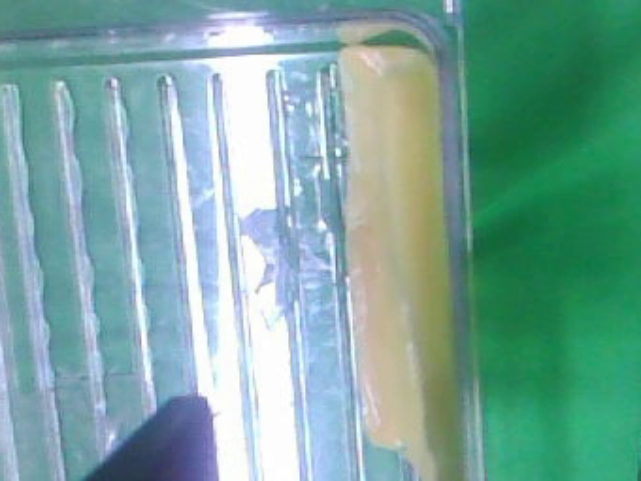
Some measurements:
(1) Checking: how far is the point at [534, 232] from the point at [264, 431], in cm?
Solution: 7.2 cm
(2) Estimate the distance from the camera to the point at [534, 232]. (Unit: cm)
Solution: 18.8 cm
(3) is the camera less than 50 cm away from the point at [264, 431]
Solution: yes
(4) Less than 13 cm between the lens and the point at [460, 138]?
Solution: no
